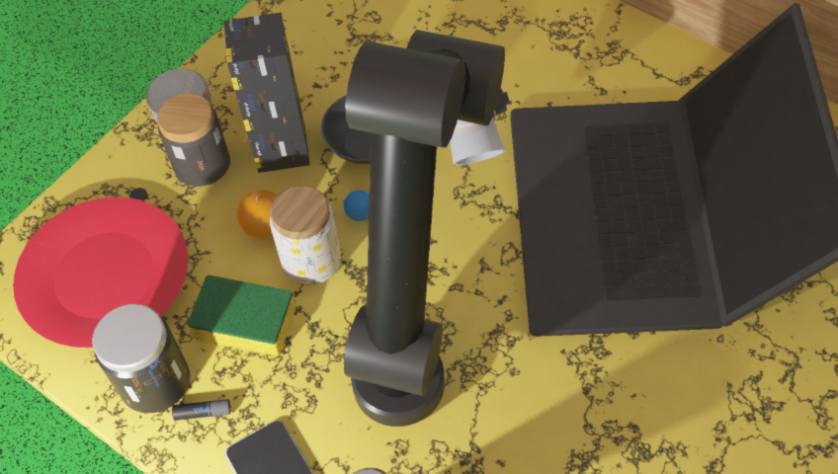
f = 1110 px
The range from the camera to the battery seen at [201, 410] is 128 centimeters.
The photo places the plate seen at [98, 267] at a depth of 140 centimeters.
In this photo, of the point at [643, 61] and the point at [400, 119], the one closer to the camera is the point at [400, 119].
